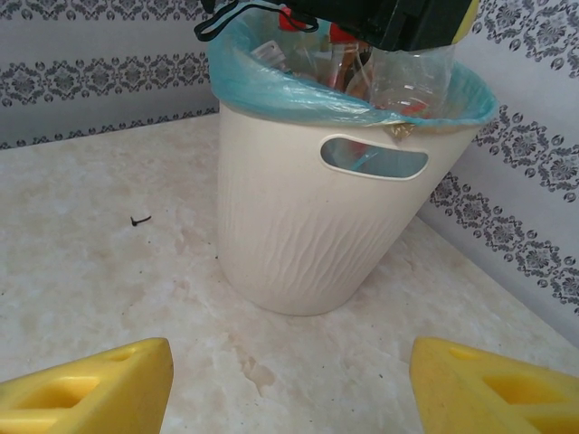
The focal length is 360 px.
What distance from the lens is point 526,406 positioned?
0.060 metres

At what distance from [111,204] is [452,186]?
55.6cm

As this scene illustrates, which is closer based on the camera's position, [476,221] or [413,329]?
[413,329]

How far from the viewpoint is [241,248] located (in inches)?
15.91

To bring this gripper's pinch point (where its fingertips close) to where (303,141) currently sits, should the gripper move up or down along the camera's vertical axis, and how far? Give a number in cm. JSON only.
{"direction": "up", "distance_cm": 9.5}

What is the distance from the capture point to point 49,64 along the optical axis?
22.90 inches

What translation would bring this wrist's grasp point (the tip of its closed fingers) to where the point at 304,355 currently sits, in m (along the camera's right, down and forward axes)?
(0.017, 0.127, 0.333)

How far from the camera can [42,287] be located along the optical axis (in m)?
0.412

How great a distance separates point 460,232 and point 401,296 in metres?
0.196

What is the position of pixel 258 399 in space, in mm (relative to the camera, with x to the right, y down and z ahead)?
(-34, 191, 379)

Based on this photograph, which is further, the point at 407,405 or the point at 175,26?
the point at 175,26

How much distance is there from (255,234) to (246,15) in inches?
8.06

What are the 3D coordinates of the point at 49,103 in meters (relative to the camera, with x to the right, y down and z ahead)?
(-0.423, -0.206, 0.619)

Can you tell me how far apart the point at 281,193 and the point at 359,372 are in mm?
252

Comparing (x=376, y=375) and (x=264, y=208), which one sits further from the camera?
(x=376, y=375)

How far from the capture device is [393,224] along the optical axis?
0.354 m

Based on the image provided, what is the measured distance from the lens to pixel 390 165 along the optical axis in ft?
0.925

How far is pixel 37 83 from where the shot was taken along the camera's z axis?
1.929ft

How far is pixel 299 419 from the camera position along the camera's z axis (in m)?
0.373

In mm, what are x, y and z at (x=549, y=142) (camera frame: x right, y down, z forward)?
(362, -109, 490)

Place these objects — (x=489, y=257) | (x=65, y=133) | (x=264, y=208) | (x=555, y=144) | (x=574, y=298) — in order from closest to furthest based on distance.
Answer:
(x=264, y=208) → (x=555, y=144) → (x=574, y=298) → (x=489, y=257) → (x=65, y=133)

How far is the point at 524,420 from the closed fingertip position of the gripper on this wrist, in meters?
0.052

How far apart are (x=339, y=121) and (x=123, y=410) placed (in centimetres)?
21.5

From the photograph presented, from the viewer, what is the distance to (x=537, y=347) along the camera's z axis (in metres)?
0.514

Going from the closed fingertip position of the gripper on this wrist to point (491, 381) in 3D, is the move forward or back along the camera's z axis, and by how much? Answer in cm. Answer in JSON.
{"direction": "back", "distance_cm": 2.3}

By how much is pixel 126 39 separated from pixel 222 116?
0.449 metres

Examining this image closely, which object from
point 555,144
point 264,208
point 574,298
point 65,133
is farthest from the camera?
point 65,133
